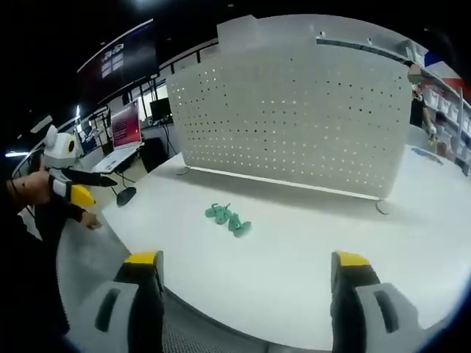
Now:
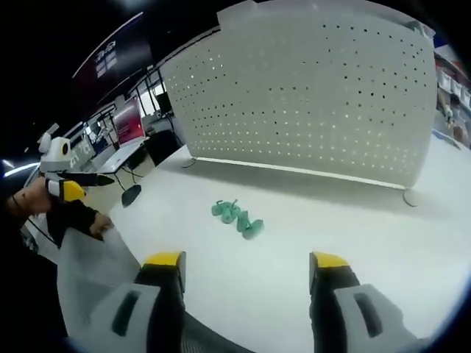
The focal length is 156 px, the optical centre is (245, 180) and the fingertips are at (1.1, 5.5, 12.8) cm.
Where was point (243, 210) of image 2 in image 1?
[234, 213]
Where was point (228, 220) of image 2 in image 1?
[221, 221]
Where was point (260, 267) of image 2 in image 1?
[250, 260]
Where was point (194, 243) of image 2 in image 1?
[187, 241]
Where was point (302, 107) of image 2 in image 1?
[289, 128]
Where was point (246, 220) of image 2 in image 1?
[237, 222]
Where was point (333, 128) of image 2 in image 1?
[314, 147]
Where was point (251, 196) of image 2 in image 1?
[241, 202]
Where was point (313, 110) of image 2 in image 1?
[298, 131]
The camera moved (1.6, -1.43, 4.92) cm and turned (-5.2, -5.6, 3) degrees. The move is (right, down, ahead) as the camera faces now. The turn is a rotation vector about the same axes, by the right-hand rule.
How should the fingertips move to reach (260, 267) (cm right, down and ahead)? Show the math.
In image 1: (250, 260)
Lens distortion: too large to triangulate
Depth ≈ 21.5 cm
Right of the camera ≈ 2.4 cm
Down from the camera ≈ 13.5 cm
From the fingertips = (right, down, depth) - fingertips = (2.4, 13.5, 21.5) - (1.1, 5.5, 12.8) = (1.3, 8.0, 8.7) cm
Would the fingertips close on that exact spot? no
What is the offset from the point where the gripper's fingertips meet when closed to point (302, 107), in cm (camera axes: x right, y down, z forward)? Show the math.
In image 1: (289, 128)
Lens distortion: too large to triangulate
Depth ≈ 27.3 cm
Right of the camera ≈ 11.3 cm
Down from the camera ≈ -14.6 cm
From the fingertips = (right, down, depth) - fingertips = (11.3, -14.6, 27.3) - (1.1, 5.5, 12.8) = (10.2, -20.1, 14.5) cm
Would the fingertips close on that exact spot? no
